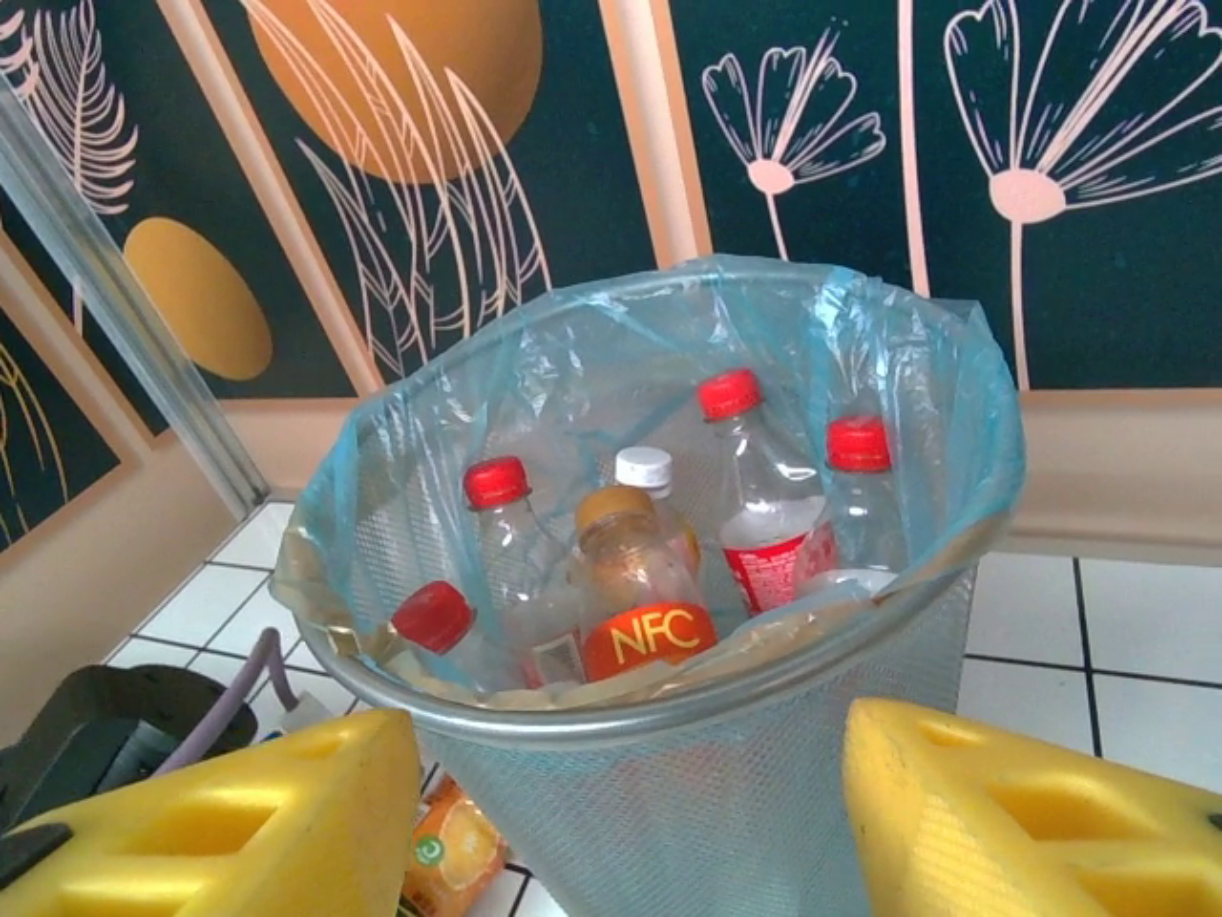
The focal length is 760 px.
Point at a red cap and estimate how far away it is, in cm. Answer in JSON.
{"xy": [732, 392], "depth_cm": 37.1}
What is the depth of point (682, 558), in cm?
38.2
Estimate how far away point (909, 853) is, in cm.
7.4
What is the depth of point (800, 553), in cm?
37.0
